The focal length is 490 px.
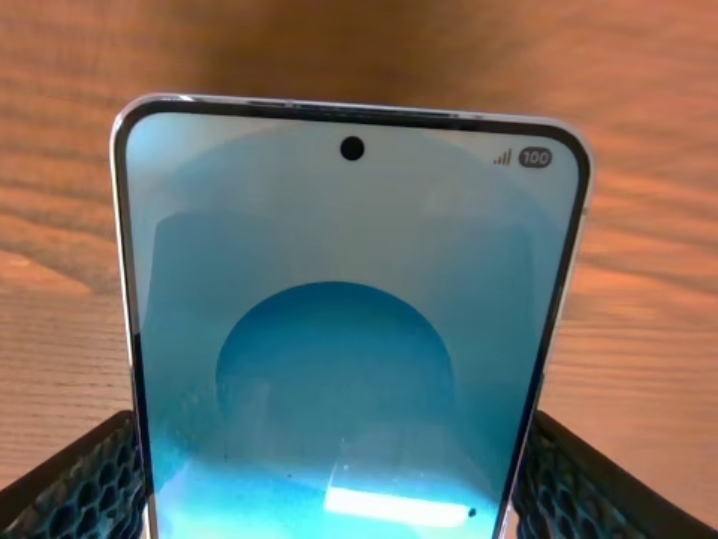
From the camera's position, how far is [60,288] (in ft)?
0.535

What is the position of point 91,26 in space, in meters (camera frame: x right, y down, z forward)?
(-0.087, -0.080, 0.152)

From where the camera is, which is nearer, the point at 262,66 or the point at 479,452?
the point at 479,452

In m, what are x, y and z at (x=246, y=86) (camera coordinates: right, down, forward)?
(-0.038, -0.061, 0.160)

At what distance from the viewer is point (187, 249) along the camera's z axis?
7.5cm

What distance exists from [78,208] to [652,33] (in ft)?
0.679

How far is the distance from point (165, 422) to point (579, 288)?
0.509ft

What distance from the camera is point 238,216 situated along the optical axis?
0.241 ft

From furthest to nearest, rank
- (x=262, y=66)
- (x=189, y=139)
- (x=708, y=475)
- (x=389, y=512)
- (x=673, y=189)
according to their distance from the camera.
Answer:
(x=708, y=475) → (x=673, y=189) → (x=262, y=66) → (x=389, y=512) → (x=189, y=139)

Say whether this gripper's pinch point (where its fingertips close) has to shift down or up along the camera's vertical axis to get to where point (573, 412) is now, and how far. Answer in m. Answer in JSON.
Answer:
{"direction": "down", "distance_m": 0.021}

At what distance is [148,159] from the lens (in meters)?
0.070

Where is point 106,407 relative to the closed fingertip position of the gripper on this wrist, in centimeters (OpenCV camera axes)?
(-8.5, 1.7, 7.6)

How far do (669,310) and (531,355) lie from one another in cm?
13.9

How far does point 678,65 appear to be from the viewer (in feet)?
0.580

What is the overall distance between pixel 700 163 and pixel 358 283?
16.7 cm

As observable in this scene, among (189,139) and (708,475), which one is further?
(708,475)

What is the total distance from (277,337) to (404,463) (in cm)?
3.3

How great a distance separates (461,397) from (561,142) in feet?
0.144

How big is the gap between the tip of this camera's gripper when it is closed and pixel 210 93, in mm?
120

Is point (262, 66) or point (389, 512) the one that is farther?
point (262, 66)

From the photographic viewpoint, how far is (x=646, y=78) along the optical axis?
0.578 ft

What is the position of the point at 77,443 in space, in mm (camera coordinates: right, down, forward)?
(-45, 28, 74)

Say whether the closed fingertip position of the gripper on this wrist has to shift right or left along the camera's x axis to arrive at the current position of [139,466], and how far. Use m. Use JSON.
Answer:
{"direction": "left", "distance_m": 0.034}

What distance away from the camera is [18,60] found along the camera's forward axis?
0.151 meters

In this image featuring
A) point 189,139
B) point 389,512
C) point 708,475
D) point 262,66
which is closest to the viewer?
point 189,139

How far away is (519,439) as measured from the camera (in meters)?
0.089

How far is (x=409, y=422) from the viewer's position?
86mm
